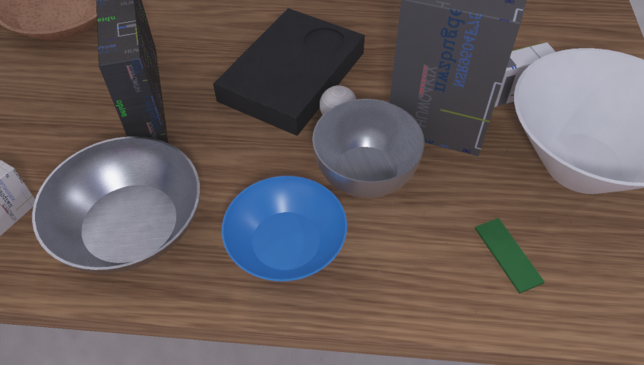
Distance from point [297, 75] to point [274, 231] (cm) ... 19
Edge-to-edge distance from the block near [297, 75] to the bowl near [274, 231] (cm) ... 8
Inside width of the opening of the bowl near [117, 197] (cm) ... 14
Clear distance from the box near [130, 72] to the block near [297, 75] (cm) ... 6
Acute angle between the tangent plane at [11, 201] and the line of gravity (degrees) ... 0
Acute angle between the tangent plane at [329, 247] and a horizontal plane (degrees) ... 44
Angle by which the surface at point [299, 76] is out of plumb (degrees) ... 90
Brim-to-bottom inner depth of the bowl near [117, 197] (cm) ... 4
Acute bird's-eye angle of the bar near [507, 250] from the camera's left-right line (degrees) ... 68
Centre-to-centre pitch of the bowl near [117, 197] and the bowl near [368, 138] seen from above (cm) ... 23
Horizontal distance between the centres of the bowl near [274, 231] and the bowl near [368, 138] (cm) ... 11
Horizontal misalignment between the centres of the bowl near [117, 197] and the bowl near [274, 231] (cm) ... 15
